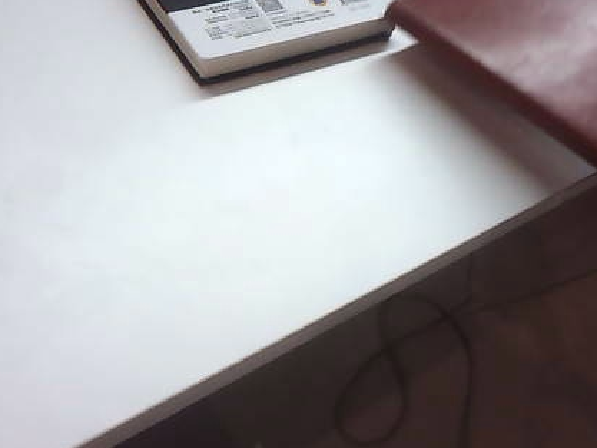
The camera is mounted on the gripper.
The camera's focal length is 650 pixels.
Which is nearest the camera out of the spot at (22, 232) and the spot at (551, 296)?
The spot at (22, 232)
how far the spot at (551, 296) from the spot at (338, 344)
493mm
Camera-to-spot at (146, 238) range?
393mm
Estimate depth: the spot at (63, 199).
401mm
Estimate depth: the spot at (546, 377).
1231mm
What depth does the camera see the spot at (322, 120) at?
475mm
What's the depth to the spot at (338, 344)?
1219mm
